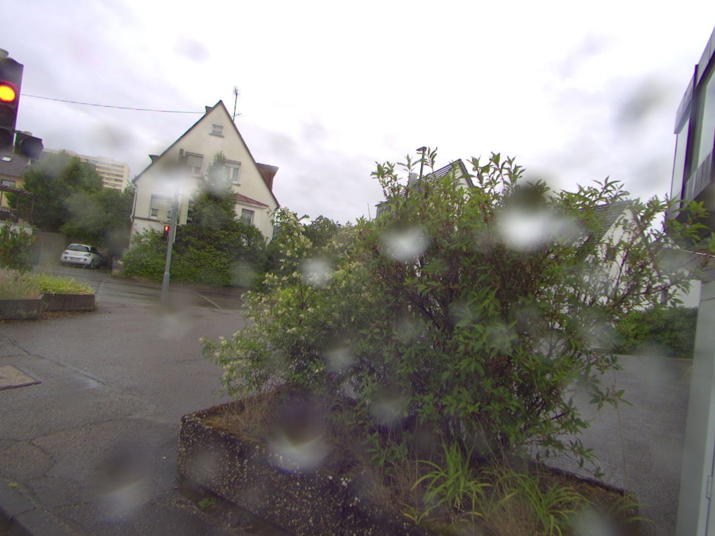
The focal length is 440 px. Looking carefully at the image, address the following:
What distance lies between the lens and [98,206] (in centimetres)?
2900

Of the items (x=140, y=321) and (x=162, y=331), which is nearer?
(x=162, y=331)

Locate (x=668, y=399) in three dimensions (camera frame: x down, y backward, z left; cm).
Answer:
(186, -645, -457)

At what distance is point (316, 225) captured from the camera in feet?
132

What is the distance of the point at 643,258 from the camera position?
2.02 m

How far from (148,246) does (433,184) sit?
81.2 feet

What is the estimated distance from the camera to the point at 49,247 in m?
37.5

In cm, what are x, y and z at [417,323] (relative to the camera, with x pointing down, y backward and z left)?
(31, -254, -35)

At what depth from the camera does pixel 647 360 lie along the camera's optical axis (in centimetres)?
222

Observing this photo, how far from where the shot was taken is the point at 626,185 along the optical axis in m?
2.56

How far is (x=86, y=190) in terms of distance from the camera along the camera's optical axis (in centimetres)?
3755

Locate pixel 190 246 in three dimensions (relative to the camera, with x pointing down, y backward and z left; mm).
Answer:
(-1147, -24455, 9272)

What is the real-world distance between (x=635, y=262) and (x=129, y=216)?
107 feet

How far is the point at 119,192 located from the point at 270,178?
11167mm

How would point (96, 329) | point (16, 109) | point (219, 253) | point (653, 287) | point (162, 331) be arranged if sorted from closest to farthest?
point (653, 287), point (16, 109), point (96, 329), point (162, 331), point (219, 253)

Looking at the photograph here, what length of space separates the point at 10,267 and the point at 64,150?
3662 cm

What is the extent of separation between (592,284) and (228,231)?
24.5 meters

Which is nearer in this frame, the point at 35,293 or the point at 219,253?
the point at 35,293

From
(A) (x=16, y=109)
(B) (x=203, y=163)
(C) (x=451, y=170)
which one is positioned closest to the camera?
(C) (x=451, y=170)

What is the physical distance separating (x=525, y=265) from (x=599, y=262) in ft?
2.51

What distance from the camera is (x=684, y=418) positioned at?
543cm

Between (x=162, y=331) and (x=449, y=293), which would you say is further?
(x=162, y=331)

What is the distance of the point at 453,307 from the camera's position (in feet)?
7.73
